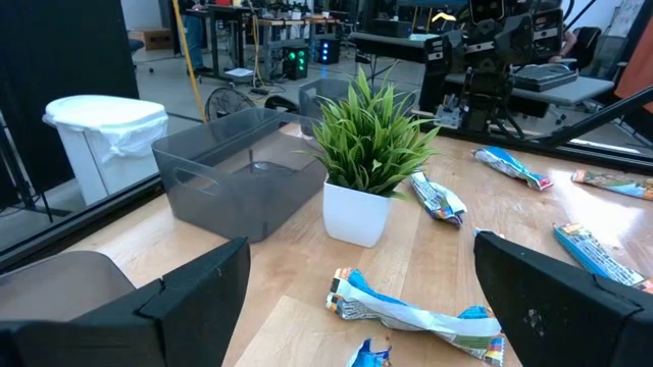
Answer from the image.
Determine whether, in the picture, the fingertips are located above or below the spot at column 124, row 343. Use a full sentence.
The fingertips appear above the spot at column 124, row 343 in the picture.
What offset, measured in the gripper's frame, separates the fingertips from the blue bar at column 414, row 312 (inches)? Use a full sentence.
Seen from the gripper's frame, the fingertips reach the blue bar at column 414, row 312 by moving 2.0 inches right, 4.3 inches down and 3.8 inches forward.
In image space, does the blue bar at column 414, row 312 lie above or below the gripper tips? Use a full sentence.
The blue bar at column 414, row 312 appears below the gripper tips in the 2D image.
